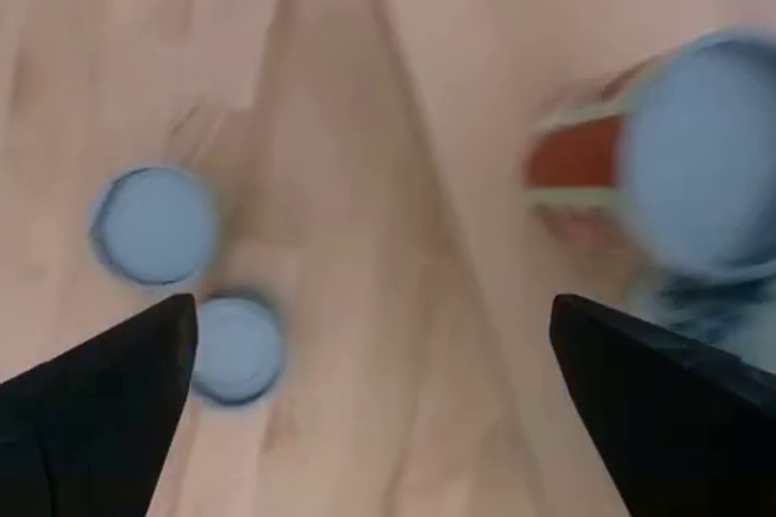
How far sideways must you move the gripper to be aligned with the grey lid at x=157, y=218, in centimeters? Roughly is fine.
10 cm to the left
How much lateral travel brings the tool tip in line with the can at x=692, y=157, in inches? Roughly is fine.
3 in to the right
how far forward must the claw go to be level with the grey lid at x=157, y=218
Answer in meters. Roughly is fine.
~0.16 m
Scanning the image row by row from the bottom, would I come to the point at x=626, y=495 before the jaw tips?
yes
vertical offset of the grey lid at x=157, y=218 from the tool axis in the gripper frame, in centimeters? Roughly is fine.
4 cm down
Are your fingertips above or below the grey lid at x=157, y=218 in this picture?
below
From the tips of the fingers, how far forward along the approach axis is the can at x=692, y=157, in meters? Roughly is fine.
~0.04 m
